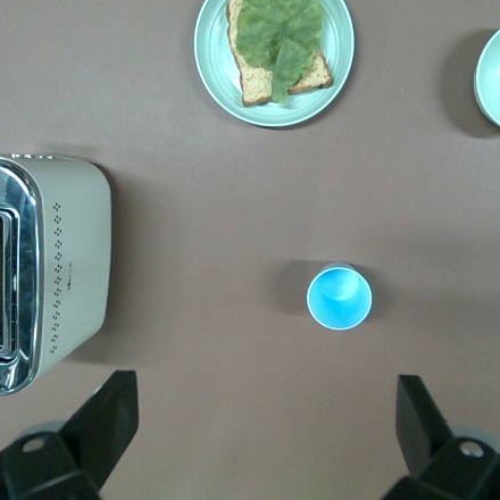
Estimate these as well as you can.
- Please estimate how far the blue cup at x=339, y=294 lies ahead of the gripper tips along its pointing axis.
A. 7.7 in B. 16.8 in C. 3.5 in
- B
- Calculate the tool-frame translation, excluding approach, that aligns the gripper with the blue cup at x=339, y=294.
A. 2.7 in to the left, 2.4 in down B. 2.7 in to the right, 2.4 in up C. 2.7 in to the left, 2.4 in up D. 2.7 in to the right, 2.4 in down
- D
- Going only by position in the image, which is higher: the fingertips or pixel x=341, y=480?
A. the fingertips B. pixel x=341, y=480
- A
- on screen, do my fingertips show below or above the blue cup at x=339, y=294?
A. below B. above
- A
